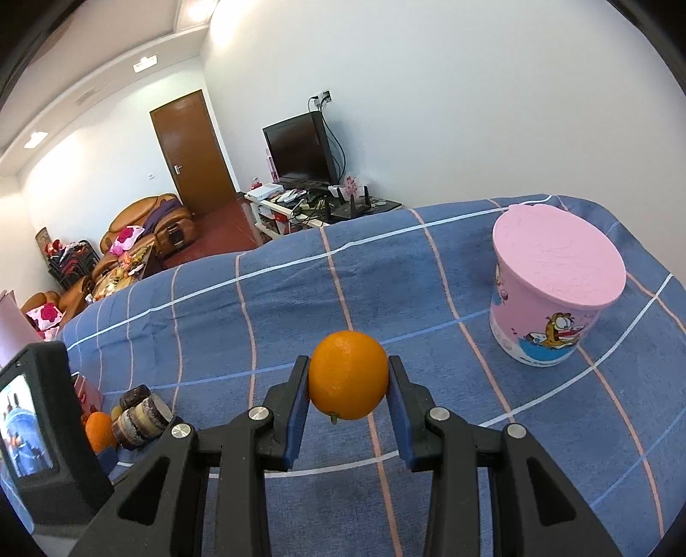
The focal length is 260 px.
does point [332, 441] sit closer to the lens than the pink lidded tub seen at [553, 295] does no
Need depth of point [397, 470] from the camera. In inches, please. 5.0 inches
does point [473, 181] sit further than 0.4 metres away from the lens yes
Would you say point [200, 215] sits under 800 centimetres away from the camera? yes
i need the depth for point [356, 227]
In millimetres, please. 238 millimetres
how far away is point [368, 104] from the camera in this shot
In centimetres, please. 101.0 centimetres
